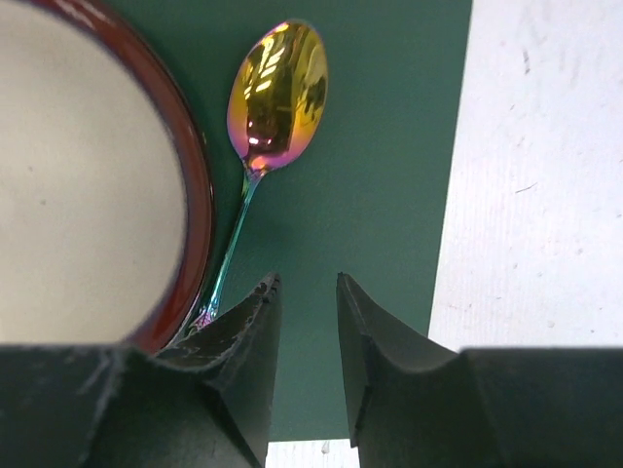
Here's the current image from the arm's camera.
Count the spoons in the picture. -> There is one spoon.
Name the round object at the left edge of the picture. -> A plate with a brown rim
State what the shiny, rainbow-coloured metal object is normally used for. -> Eating or stirring food
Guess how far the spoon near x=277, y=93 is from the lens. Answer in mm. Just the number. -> 153
